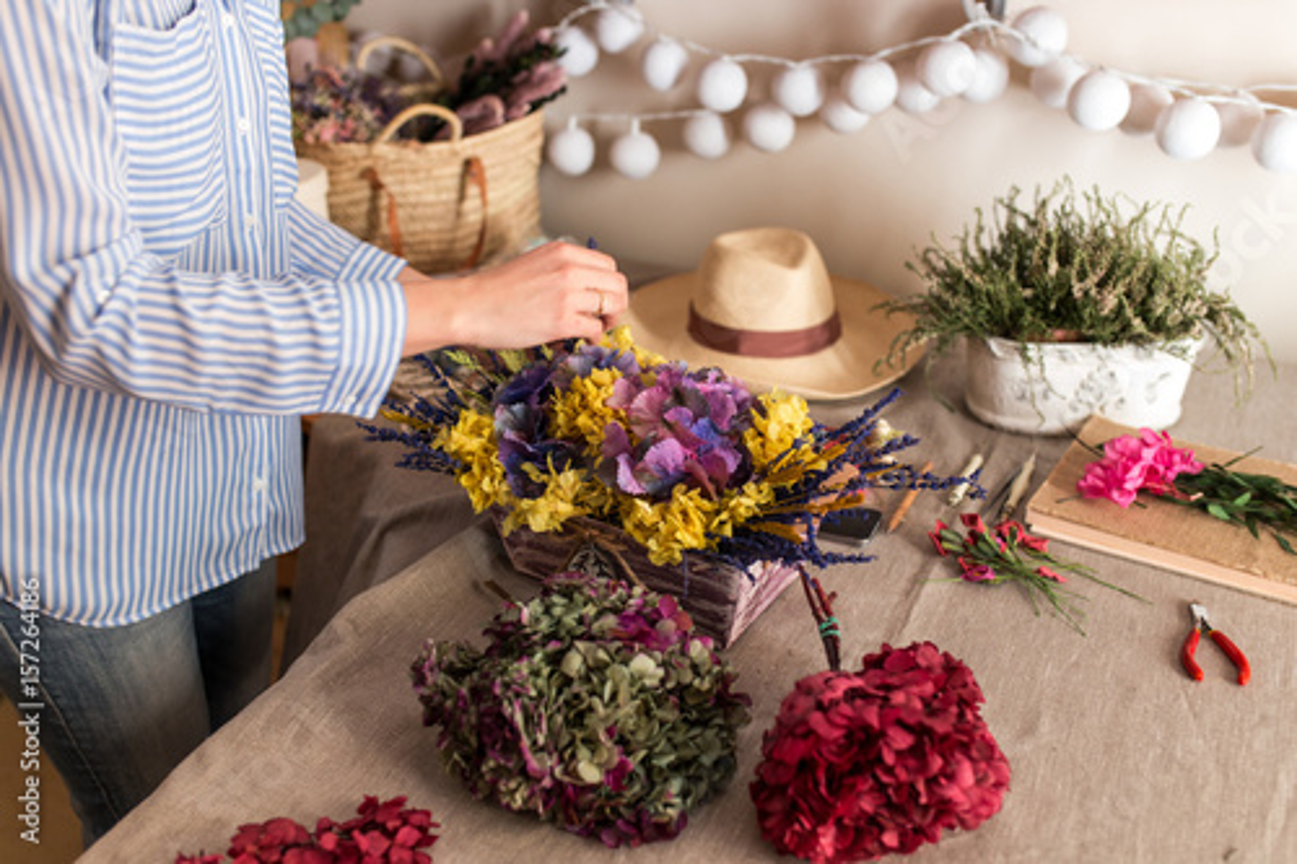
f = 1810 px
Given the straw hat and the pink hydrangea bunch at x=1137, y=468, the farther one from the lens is the straw hat.
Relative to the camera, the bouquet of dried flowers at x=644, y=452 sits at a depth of 1.45 m.
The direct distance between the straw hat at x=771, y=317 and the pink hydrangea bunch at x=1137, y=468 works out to 0.43 m.
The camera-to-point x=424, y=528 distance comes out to 1.70 m.
